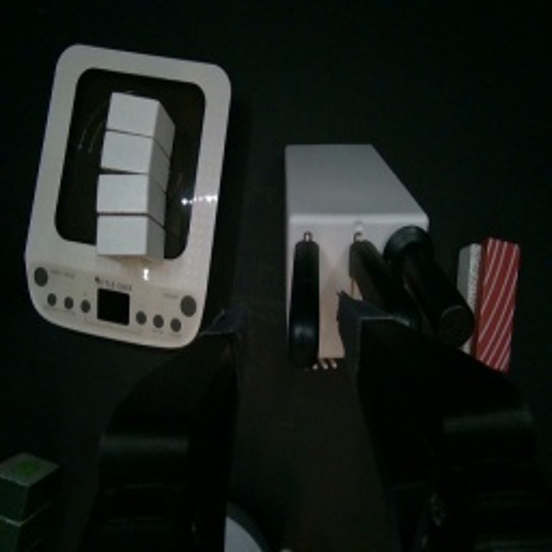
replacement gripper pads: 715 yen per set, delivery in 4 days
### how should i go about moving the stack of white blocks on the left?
lift them gently one at a time from the end so the rest don't get knocked over.

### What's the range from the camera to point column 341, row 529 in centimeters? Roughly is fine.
I'd estimate 26 cm.

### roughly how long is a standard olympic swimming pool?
an olympic swimming pool is 50 metres long.

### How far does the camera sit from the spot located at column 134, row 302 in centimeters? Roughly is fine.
Maybe 25 cm.

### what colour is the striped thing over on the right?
red with white stripes

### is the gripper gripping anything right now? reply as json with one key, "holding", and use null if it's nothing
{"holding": null}

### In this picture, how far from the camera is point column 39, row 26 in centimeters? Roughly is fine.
That's 29 cm.

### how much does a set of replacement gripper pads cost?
a set of replacement gripper pads costs 715 yen.

